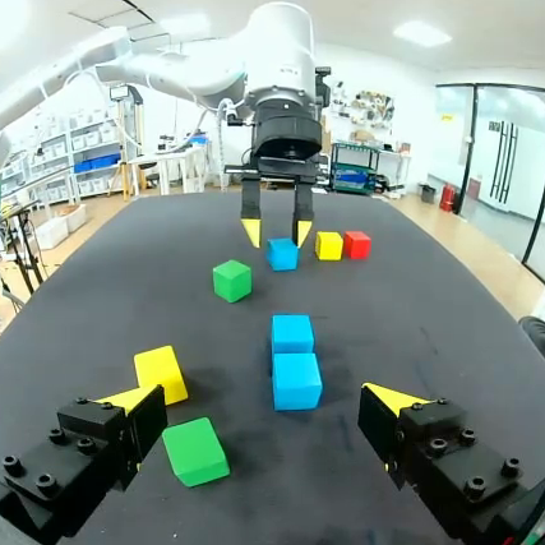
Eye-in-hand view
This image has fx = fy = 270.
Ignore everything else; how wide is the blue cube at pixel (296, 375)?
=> 31 millimetres
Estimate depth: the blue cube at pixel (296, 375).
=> 171 millimetres
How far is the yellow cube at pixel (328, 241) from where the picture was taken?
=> 351 millimetres
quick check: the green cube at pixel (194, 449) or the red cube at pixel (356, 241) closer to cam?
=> the green cube
